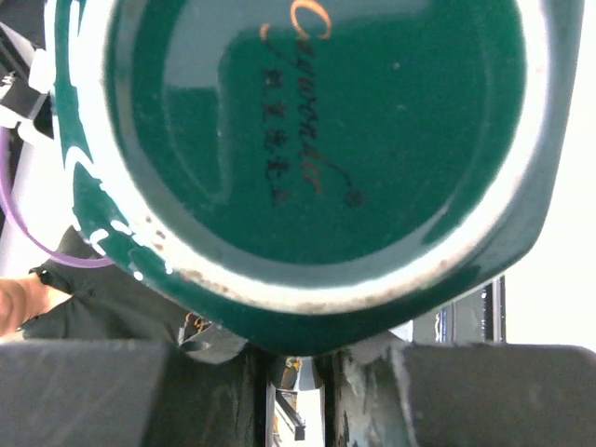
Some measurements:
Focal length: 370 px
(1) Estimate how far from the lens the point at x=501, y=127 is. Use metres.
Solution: 0.068m.
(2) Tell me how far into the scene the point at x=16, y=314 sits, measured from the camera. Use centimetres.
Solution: 77.6cm.
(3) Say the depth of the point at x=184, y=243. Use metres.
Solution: 0.067m.
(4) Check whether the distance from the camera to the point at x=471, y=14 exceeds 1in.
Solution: Yep.
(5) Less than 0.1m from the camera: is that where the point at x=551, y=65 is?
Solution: Yep.
